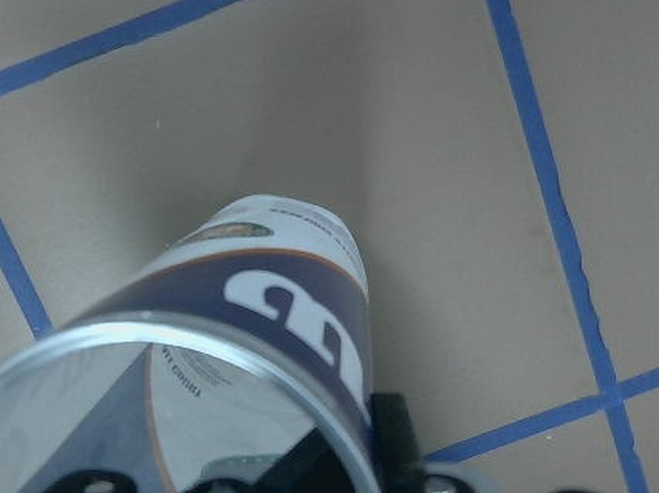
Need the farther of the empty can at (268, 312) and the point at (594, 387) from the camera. The point at (594, 387).
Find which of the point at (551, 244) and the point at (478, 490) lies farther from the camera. The point at (551, 244).
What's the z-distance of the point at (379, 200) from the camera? ~327 millimetres.
